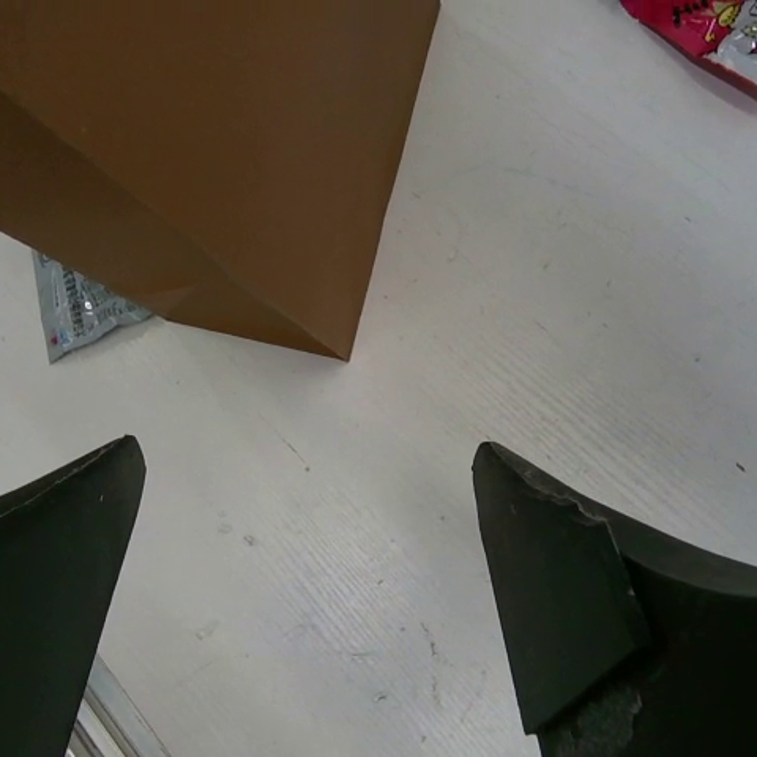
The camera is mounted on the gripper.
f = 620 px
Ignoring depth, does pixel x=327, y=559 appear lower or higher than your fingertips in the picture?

lower

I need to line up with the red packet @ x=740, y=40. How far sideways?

19.3 centimeters right

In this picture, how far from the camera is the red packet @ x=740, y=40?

around 28.3 centimeters

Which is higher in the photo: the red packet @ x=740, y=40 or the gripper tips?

the red packet @ x=740, y=40

